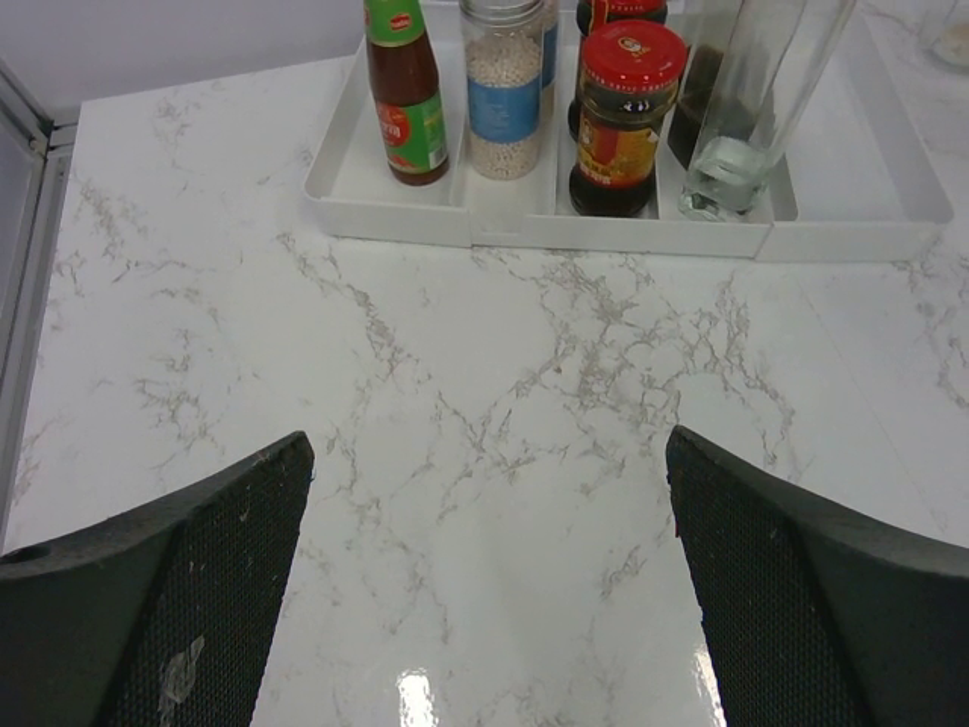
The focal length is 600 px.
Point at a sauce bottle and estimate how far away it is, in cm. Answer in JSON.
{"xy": [405, 84], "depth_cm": 42.8}
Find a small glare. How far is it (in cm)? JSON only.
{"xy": [412, 685], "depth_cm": 33.6}
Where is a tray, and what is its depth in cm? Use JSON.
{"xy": [856, 193], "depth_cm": 49.3}
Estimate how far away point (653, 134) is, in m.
0.409
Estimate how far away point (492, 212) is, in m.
0.495
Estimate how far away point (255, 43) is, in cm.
59.4
